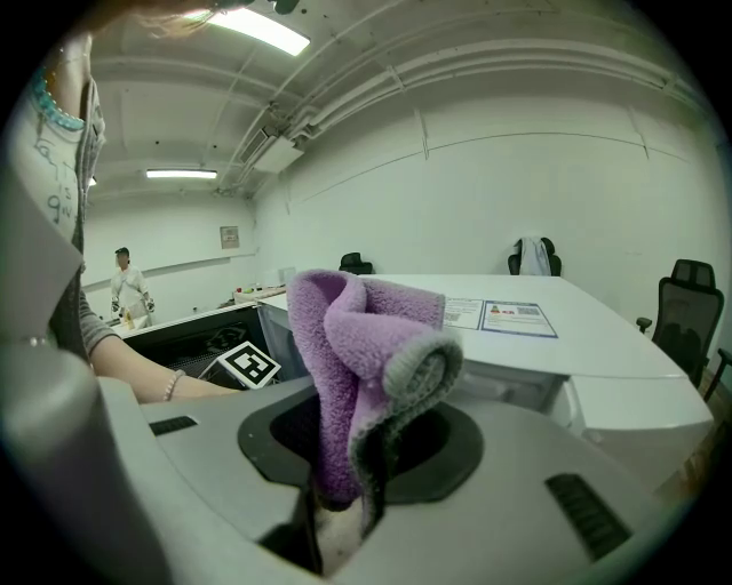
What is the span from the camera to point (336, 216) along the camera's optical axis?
2.349 meters

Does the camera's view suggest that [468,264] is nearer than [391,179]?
Yes

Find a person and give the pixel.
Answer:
(127, 286)

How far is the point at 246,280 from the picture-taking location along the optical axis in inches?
157.65

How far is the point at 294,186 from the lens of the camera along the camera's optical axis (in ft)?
9.103

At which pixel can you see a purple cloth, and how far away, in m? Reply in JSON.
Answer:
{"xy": [359, 354], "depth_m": 0.067}

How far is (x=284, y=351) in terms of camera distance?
0.921 ft

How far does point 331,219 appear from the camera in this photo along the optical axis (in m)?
2.421

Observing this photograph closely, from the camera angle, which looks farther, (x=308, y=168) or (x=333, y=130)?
(x=308, y=168)

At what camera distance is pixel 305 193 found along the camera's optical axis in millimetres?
2635

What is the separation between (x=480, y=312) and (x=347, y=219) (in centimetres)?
237.7

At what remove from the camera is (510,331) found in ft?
0.271

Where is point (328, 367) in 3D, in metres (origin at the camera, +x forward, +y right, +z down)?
(0.076, -0.018, 0.036)

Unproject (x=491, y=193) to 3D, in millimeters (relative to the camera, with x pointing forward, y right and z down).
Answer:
(1259, 1131, -882)

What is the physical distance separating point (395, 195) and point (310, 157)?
1842 millimetres

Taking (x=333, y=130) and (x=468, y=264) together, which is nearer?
(x=468, y=264)

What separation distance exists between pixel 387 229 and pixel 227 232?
403.0 centimetres

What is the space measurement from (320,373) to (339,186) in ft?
8.685

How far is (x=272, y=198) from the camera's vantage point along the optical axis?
3.276 metres
